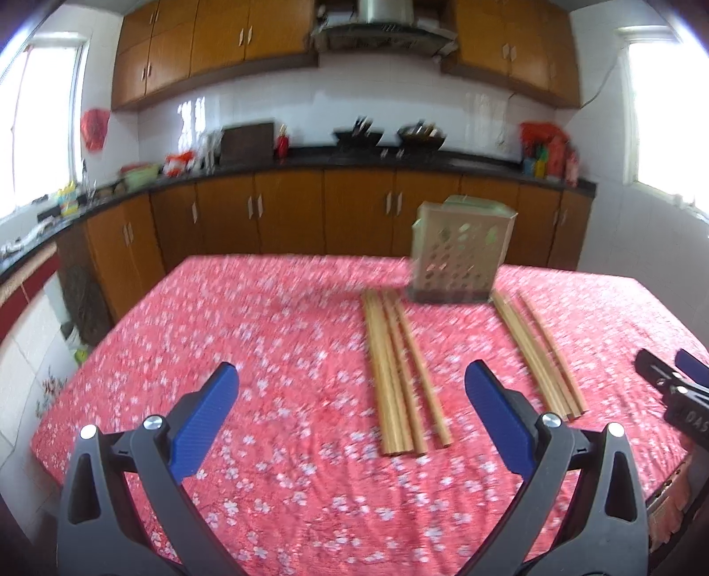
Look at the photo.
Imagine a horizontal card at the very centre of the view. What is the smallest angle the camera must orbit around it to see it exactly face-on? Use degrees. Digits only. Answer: 61
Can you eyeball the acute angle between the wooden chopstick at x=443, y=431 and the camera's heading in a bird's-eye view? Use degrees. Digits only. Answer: 5
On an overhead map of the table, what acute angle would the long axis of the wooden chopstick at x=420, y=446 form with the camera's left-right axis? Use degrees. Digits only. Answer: 88
